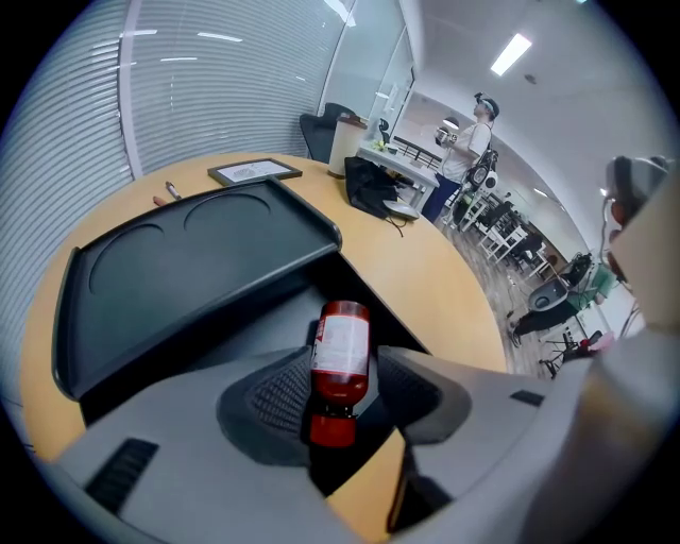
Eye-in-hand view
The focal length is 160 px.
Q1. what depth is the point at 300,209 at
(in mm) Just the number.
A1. 160

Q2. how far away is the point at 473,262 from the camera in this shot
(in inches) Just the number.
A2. 82.3

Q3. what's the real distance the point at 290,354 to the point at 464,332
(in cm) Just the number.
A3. 26.3

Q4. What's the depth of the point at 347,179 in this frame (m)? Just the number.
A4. 0.371

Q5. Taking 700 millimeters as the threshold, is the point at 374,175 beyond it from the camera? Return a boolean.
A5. false

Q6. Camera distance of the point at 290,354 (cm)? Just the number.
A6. 7.8

